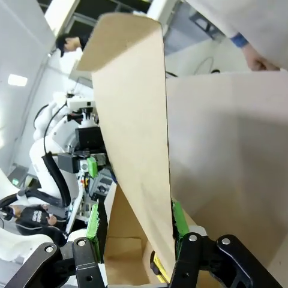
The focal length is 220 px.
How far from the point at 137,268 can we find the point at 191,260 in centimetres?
35.6

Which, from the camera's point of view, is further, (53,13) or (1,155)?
(53,13)

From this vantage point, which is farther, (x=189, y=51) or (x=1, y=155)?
(x=1, y=155)

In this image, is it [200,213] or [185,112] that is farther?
[185,112]

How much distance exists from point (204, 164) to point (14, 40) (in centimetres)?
374.0

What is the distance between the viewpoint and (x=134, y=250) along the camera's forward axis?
403 mm

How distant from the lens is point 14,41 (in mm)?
2857

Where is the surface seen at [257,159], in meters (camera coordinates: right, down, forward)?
(0.146, 0.019, 0.255)

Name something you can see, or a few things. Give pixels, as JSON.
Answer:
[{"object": "lid", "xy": [138, 150]}]

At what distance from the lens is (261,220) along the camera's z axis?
0.215 m

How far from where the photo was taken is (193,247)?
96 millimetres

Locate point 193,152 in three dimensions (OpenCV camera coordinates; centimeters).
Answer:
(9.4, 1.5, 40.9)

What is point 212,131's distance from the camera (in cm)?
37.3

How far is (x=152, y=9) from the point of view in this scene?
5.230ft

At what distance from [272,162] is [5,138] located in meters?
5.061

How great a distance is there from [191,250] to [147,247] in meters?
0.350

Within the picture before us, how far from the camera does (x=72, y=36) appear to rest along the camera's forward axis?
1870 mm

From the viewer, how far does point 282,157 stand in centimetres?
21.8
